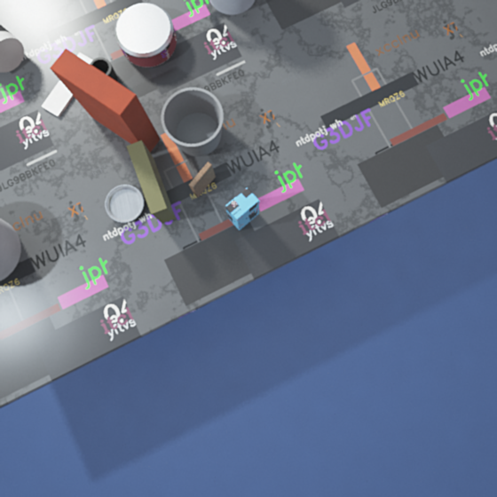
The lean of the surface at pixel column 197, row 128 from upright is 90°.
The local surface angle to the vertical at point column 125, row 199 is 90°.
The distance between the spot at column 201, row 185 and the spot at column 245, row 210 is 9.0 cm.
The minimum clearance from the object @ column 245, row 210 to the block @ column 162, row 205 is 7.6 cm.
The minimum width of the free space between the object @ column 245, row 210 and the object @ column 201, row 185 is 5.4 cm.
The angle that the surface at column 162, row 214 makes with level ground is 89°.
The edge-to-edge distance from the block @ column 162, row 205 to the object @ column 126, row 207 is 1.1 cm.
